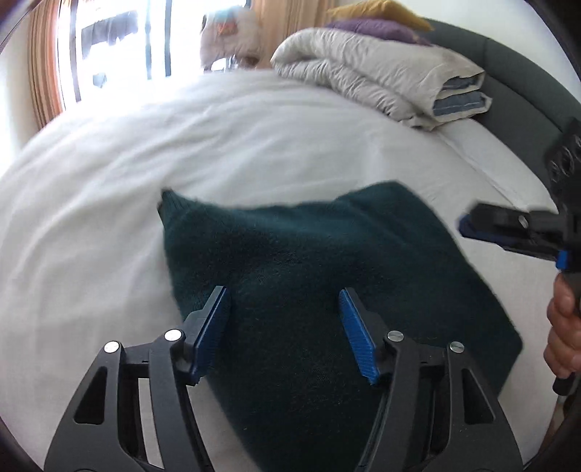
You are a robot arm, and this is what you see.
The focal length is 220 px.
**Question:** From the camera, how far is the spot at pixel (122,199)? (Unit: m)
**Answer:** About 0.205 m.

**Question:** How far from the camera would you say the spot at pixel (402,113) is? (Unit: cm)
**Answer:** 56.4 cm.

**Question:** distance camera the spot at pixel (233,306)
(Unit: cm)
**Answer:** Somewhere near 11.7 cm.

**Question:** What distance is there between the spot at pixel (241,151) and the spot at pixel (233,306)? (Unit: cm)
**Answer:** roughly 24.3 cm

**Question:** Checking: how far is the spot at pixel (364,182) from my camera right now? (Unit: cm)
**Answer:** Close to 28.4 cm.

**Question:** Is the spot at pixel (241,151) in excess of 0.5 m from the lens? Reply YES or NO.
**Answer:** NO

